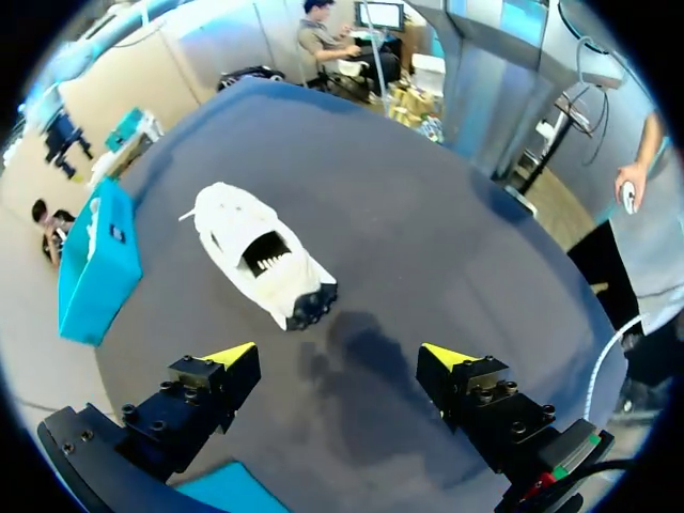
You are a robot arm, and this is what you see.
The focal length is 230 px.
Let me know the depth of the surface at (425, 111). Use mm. 1439 mm
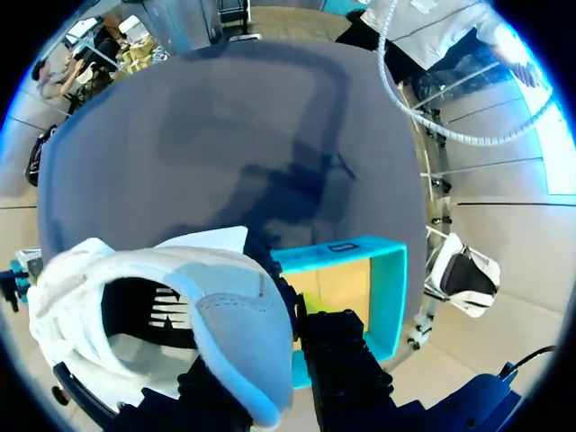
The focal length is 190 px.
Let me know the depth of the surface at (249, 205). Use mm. 413 mm
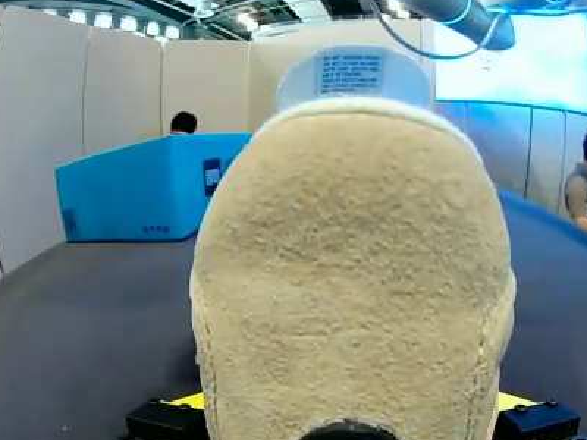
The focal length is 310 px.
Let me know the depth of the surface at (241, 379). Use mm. 56 mm
